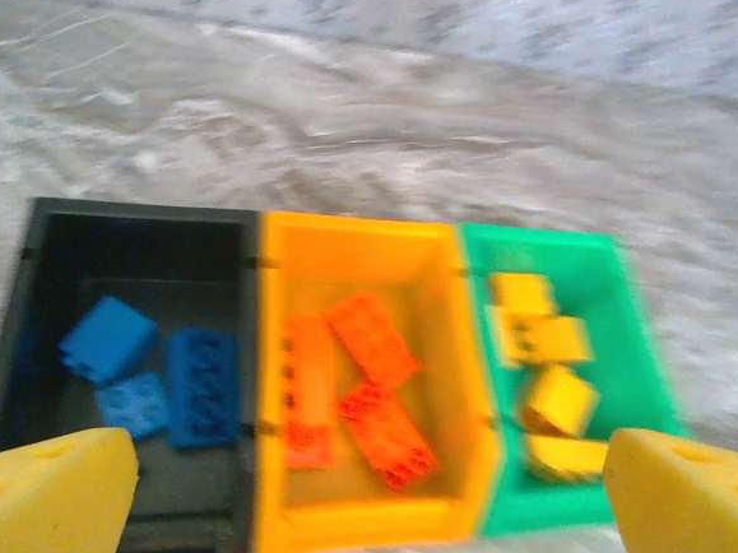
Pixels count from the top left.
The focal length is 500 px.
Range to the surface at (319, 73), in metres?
0.461 m

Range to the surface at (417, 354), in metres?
0.346 m

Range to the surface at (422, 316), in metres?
0.341 m

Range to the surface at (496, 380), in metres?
0.276 m

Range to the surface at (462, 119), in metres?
0.481 m

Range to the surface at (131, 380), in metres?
0.282 m

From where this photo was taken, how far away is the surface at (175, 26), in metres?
0.443 m

